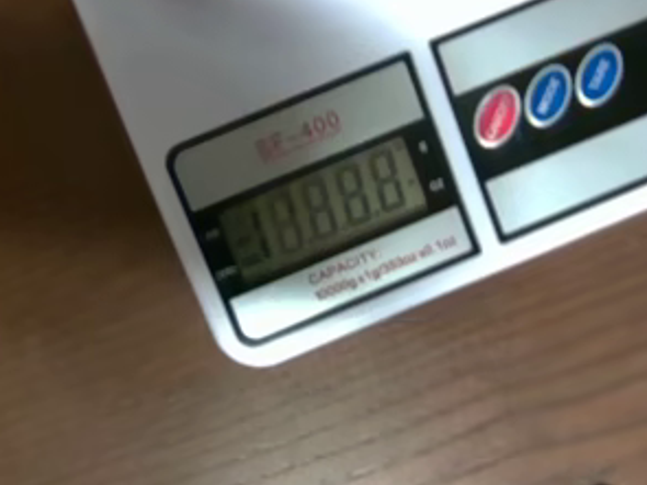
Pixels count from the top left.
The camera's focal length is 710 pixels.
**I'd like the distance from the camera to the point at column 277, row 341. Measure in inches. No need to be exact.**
7 inches.

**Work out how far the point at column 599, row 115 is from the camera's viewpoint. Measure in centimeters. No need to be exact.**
20 centimeters.

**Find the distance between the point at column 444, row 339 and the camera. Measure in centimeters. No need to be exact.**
21 centimeters.

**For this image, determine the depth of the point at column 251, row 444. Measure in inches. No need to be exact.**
8 inches.

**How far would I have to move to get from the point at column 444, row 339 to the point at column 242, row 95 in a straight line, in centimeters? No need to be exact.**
9 centimeters.

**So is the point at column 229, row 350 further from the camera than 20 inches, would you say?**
No.

